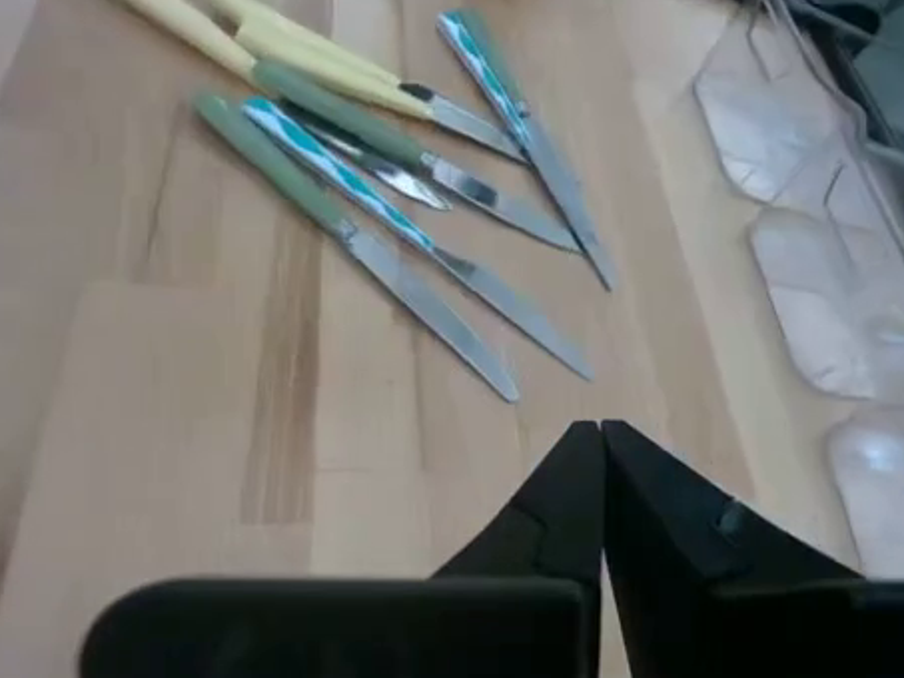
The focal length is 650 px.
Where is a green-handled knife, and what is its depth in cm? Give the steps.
Position in the image: (248, 140)
Opposite edges: (200, 94), (516, 387)
Size in pixels = √((516 - 200)² + (387 - 94)²) = 431 px
Actual size ≈ 21.4 cm
Distance = focal length × actual size / size in pixels = 650 × 21.4 / 431 = 32.3 cm
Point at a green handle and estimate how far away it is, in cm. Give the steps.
Position in the image: (276, 74)
Opposite edges: (255, 65), (422, 160)
Size in pixels = √((422 - 255)² + (160 - 65)²) = 192 px
Actual size ≈ 9.8 cm
Distance = focal length × actual size / size in pixels = 650 × 9.8 / 192 = 33.2 cm
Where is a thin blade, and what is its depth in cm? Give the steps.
Position in the image: (378, 258)
Opposite edges: (354, 234), (517, 397)
Size in pixels = √((517 - 354)² + (397 - 234)²) = 231 px
Actual size ≈ 11.5 cm
Distance = focal length × actual size / size in pixels = 650 × 11.5 / 231 = 32.4 cm
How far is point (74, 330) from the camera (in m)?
0.247
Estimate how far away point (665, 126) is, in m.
0.508
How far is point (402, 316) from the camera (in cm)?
31.6
